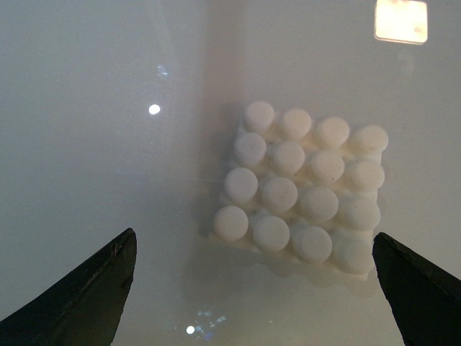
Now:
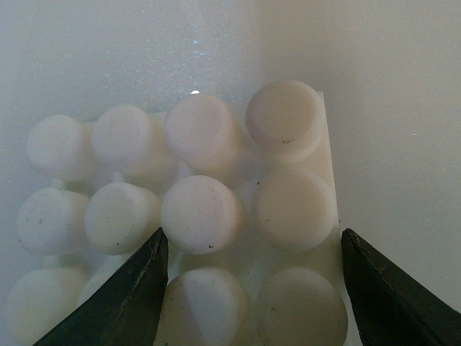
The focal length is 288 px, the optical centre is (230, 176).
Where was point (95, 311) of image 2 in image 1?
on the gripper
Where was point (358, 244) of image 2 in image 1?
on the gripper
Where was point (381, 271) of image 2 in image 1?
on the gripper
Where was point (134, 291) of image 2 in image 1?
on the gripper
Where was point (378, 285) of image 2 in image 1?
on the gripper
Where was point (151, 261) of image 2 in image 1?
on the gripper
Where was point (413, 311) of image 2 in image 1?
on the gripper
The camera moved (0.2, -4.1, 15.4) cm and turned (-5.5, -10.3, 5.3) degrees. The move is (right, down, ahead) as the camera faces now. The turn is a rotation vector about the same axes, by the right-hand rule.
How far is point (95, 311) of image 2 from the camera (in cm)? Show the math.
Same point in image 1: it moves with the camera, so can't triangulate
Depth ≈ 6.3 cm
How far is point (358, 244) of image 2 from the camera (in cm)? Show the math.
Same point in image 1: it moves with the camera, so can't triangulate
Depth ≈ 8.8 cm
